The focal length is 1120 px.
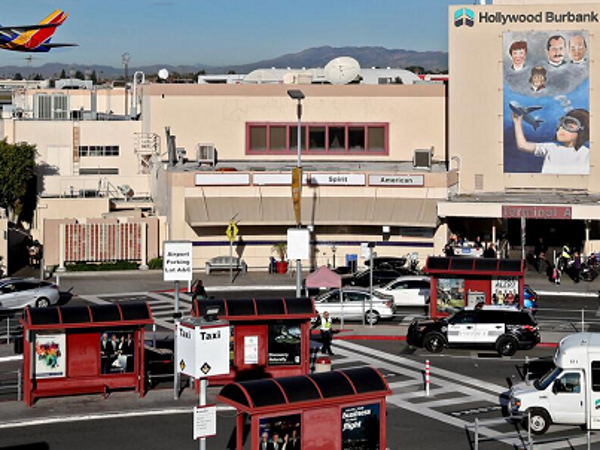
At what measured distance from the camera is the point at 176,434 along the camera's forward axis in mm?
27855

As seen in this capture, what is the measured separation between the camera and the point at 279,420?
21.7 metres

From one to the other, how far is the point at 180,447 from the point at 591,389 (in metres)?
9.87

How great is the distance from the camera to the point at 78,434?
27.9 meters

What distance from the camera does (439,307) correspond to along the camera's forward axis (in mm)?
43051

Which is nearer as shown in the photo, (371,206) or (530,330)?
(530,330)

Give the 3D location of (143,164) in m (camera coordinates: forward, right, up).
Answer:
(67.48, -9.35, 3.62)

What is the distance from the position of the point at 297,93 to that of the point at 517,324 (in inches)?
626

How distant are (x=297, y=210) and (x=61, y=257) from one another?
44.3 feet

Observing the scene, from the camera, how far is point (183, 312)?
148 feet

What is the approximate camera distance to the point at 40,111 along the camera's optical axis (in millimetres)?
75377

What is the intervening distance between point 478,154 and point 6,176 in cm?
2877

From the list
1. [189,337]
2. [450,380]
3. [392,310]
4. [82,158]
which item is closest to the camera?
[189,337]

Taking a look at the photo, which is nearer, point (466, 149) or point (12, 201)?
point (466, 149)

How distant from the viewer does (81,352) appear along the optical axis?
31660 mm

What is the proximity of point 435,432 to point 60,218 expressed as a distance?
116 feet

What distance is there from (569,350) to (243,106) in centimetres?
3812

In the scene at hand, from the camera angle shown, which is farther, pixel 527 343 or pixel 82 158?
pixel 82 158

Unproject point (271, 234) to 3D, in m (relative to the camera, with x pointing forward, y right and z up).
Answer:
(57.84, -1.45, -0.49)

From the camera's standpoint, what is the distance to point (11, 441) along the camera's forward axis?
1067 inches

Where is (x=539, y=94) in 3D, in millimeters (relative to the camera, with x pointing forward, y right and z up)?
(57441, 12353, 6707)

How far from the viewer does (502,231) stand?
191 feet

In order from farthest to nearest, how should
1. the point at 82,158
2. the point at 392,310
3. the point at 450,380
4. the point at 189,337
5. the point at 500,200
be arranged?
the point at 82,158, the point at 500,200, the point at 392,310, the point at 450,380, the point at 189,337
